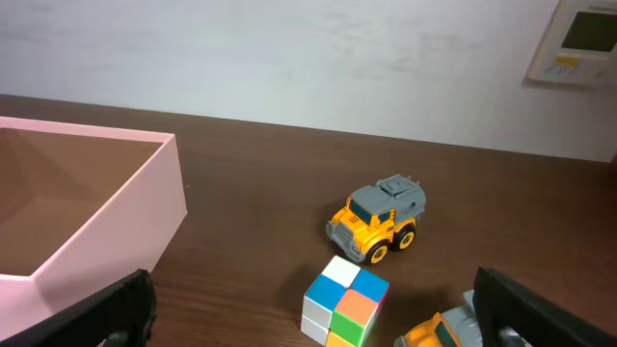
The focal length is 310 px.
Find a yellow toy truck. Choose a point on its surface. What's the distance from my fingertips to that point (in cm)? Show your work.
Where the fingertips would meet: pixel (305, 287), depth: about 9.5 cm
Yellow toy truck: pixel (371, 226), depth: about 30.2 cm
Ahead = object depth - fingertip depth = 30.2 - 9.5 = 20.7 cm
Right of the fingertips: about 6.4 cm
Down from the fingertips: about 1.8 cm
Straight-line distance = sqrt(ahead^2 + right^2 + down^2) = sqrt(20.7^2 + 6.4^2 + 1.8^2) = 21.7 cm
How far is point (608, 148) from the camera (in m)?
0.614
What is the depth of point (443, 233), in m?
0.381
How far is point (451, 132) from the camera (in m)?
0.618
